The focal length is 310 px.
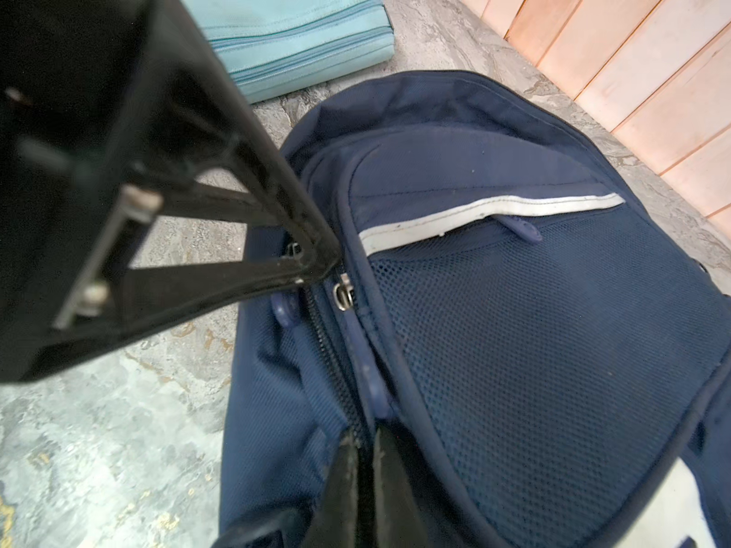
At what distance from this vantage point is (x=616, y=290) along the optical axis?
0.506 feet

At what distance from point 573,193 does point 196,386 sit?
253mm

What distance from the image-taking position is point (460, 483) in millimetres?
81

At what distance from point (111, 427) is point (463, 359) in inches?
7.73

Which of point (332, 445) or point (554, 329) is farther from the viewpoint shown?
point (554, 329)

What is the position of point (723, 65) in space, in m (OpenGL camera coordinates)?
(0.371, 0.201, -0.318)

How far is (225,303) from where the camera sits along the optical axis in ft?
0.268

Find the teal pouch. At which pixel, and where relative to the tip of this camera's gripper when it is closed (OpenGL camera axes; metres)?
(296,46), offset (-0.061, 0.243, -0.181)

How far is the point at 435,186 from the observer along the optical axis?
0.478ft

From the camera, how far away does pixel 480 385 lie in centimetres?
9.9

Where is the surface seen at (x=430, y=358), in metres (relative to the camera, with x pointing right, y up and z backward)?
(0.020, -0.025, -0.097)

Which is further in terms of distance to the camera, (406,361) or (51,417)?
(51,417)

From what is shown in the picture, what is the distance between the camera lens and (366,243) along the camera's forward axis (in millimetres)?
107

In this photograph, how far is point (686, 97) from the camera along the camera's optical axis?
1.138ft

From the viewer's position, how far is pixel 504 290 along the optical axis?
125mm

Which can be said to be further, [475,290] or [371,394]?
[475,290]

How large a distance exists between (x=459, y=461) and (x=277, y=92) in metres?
0.309

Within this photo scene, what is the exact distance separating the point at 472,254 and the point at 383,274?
46mm
